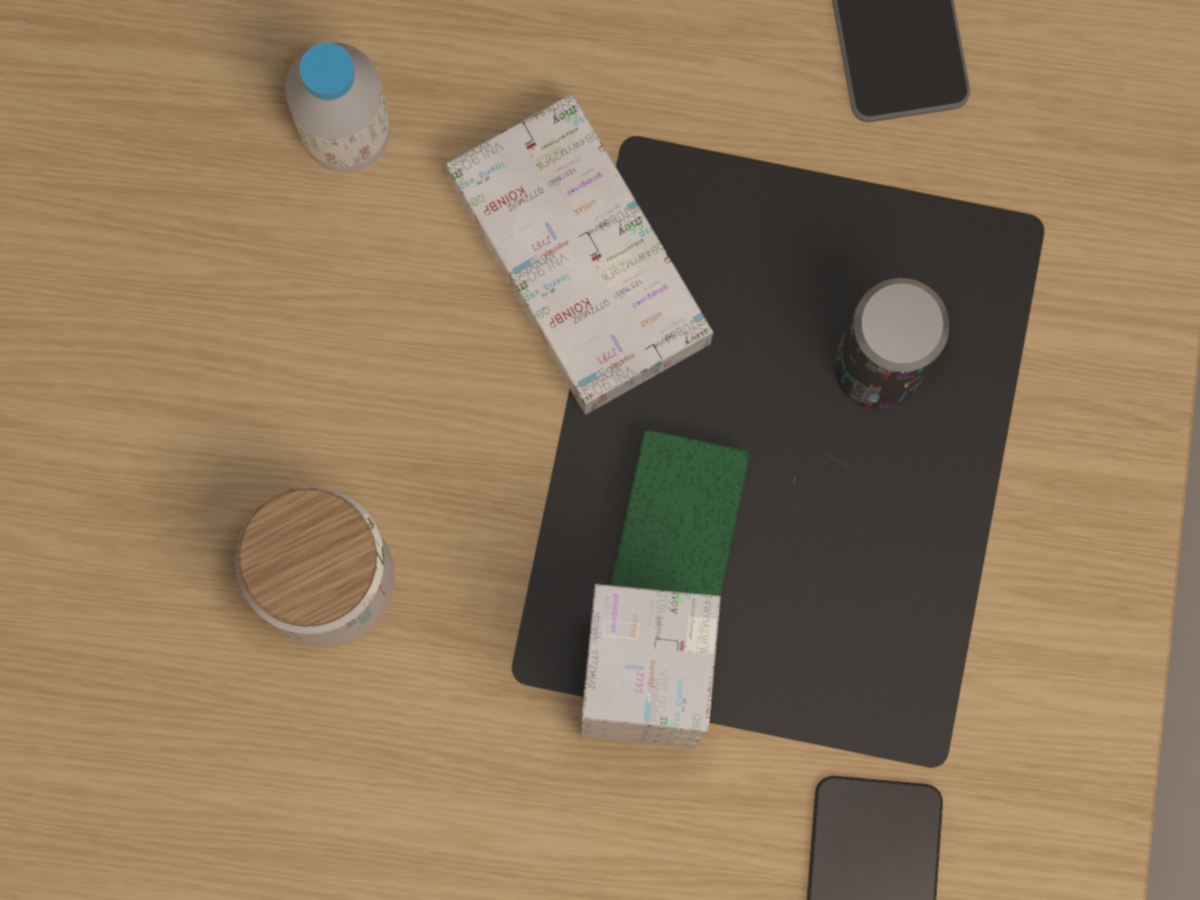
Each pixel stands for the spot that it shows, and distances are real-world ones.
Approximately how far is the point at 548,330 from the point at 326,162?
0.173 metres

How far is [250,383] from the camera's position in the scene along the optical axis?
1.684 metres

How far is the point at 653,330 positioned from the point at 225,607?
0.302 meters

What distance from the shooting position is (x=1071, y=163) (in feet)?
5.601

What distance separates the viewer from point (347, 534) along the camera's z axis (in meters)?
1.553

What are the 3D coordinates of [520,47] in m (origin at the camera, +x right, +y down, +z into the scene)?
(-0.049, -0.246, 1.717)

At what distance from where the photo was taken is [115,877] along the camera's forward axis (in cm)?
163.9

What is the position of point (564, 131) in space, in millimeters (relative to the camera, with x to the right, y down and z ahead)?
(-21, -189, 1668)

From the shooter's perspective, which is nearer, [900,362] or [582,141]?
[900,362]

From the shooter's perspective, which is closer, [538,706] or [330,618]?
[330,618]

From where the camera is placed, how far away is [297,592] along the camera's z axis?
1548 millimetres

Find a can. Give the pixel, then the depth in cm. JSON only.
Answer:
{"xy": [891, 343], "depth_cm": 155.2}

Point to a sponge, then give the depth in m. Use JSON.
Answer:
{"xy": [680, 515], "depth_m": 1.638}

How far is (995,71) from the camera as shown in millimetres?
1716

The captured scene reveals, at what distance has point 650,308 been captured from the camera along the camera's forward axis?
1652mm

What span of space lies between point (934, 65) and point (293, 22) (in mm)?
392

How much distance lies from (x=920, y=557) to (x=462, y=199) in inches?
13.69

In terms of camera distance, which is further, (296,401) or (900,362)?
(296,401)

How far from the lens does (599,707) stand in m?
1.464
